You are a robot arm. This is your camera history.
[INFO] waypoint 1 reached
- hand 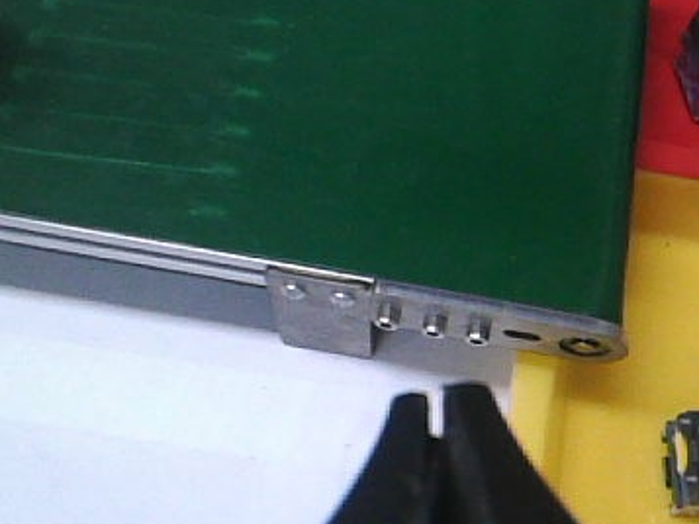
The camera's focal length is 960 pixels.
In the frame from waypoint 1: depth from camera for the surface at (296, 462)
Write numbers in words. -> Fourteen inches.
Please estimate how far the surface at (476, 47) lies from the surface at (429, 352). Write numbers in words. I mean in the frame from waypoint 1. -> Four inches.
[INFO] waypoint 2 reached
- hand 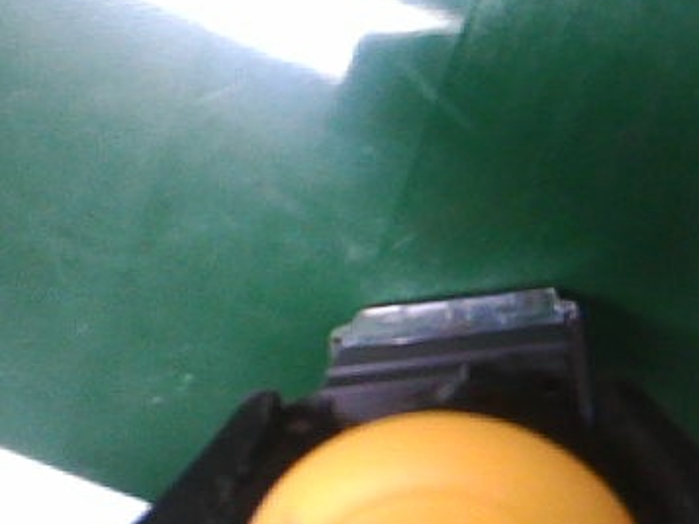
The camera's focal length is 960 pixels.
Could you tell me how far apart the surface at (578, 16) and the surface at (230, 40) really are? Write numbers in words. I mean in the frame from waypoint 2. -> Two inches.
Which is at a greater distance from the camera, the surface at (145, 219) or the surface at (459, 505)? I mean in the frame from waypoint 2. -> The surface at (145, 219).
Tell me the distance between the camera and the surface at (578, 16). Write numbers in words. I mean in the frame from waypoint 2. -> Six inches.
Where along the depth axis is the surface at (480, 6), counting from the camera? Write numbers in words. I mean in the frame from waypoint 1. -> Thirteen inches.
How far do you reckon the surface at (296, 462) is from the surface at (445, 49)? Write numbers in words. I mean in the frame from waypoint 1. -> Six inches.
